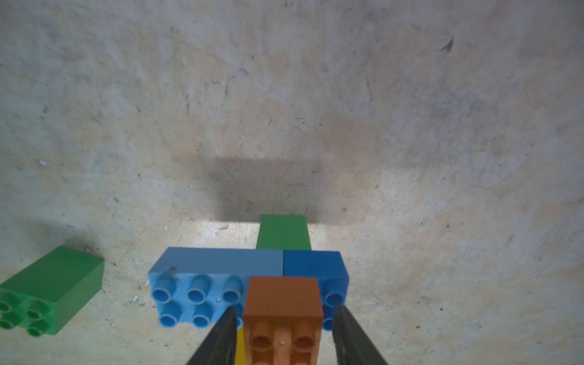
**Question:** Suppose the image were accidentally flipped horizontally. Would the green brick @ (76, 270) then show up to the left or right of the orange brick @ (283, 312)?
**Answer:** right

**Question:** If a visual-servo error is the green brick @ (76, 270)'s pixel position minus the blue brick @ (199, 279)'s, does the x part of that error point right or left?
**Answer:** left

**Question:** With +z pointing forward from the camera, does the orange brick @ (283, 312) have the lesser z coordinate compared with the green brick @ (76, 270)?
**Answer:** yes

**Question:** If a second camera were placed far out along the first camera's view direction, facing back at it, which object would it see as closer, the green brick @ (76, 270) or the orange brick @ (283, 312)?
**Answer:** the green brick

